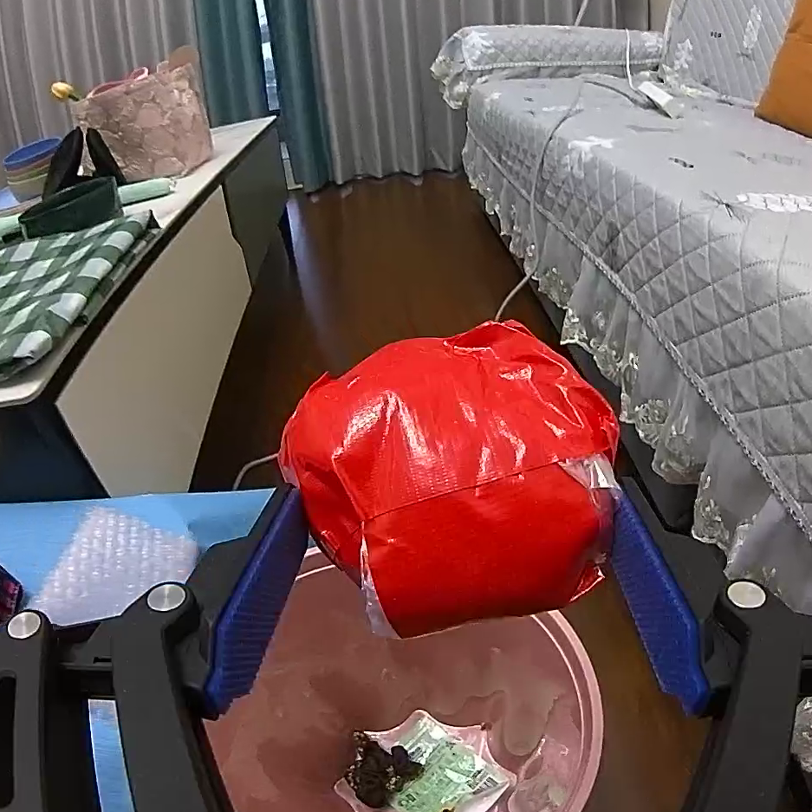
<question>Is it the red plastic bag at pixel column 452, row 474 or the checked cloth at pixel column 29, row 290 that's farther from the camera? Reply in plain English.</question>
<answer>For the red plastic bag at pixel column 452, row 474 versus the checked cloth at pixel column 29, row 290, the deeper object is the checked cloth.</answer>
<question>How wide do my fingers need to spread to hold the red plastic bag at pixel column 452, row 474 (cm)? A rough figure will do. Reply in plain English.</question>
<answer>For the red plastic bag at pixel column 452, row 474, the width is 7 cm.</answer>
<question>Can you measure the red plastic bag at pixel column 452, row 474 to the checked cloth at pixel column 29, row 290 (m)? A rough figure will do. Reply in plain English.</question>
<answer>Measured in 3D, the distance from the red plastic bag at pixel column 452, row 474 to the checked cloth at pixel column 29, row 290 is 0.50 m.</answer>
